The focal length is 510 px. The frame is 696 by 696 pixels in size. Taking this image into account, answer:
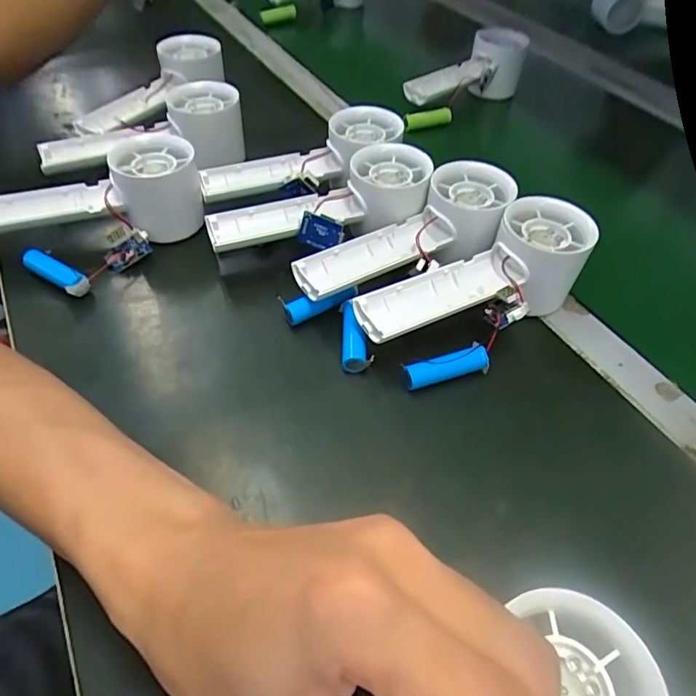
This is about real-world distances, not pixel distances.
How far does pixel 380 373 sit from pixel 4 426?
0.185 m

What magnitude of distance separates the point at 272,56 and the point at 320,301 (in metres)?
0.412

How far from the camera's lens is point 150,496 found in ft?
0.603

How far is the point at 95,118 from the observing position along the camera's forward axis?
0.448 metres

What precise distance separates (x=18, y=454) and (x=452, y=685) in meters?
0.175

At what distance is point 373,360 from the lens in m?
0.301

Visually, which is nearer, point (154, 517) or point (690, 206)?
point (154, 517)

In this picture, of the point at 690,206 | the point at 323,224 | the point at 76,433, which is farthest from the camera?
the point at 690,206

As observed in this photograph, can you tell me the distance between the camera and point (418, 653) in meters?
0.114

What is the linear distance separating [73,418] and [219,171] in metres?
0.242

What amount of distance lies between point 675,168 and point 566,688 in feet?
5.521

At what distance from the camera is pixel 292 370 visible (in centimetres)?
31.3

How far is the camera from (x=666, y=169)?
1473 millimetres

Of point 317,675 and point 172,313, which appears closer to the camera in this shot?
point 317,675

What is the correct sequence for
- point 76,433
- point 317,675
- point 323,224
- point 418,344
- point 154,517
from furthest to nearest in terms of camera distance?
point 323,224 → point 418,344 → point 76,433 → point 154,517 → point 317,675

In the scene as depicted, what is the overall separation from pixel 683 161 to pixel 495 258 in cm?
148.0

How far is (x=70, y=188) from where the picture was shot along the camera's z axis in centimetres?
36.2

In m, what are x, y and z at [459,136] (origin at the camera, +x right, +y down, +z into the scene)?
(0.133, -0.252, 0.612)

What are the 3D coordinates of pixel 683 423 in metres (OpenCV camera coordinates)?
(0.192, 0.043, 0.295)

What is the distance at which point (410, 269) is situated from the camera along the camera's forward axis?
1.095 ft

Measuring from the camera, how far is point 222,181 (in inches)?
15.66

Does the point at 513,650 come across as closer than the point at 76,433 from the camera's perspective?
Yes

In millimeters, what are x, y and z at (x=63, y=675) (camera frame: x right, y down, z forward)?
(-194, 224, 352)
